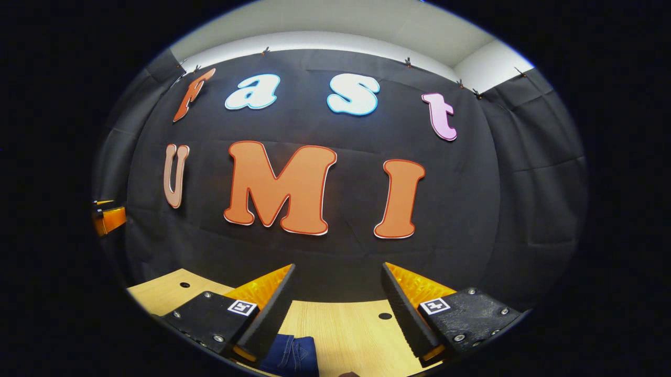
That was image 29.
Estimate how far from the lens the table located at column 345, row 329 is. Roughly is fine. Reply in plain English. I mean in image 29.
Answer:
The depth is 42 cm.
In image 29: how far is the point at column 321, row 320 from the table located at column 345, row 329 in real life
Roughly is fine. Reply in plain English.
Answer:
About 10 cm apart.
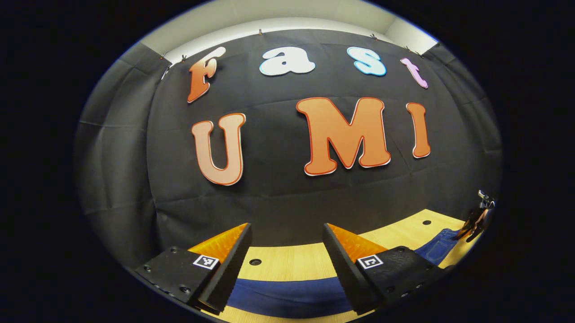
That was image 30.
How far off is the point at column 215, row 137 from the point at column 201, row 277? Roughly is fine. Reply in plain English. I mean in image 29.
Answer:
66 cm
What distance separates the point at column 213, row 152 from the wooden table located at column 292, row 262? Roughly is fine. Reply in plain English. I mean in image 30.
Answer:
Close to 59 cm.
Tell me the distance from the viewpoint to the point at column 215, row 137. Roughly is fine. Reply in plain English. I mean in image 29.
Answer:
Somewhere near 49 cm.
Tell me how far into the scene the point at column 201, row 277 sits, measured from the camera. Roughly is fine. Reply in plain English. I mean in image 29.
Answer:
Approximately 52 cm.
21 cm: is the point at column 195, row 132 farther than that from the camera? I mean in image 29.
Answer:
Yep
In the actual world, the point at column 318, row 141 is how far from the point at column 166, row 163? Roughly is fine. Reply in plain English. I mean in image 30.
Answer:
Best guess: 63 cm.
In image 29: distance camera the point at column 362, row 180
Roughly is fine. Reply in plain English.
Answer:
The point at column 362, row 180 sits about 51 cm away.
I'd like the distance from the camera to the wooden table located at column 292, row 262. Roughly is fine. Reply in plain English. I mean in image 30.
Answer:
I'd say 44 cm.
